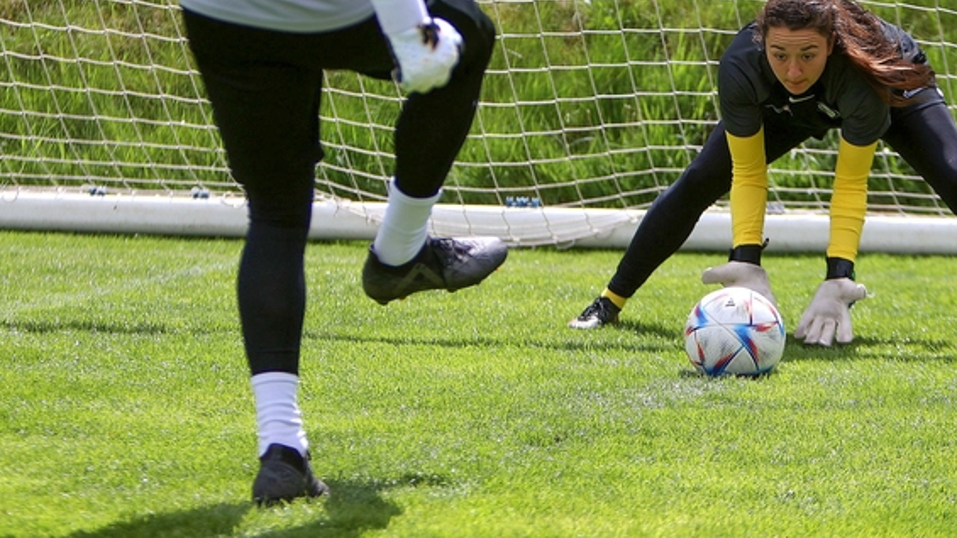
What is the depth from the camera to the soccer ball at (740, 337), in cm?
947.7
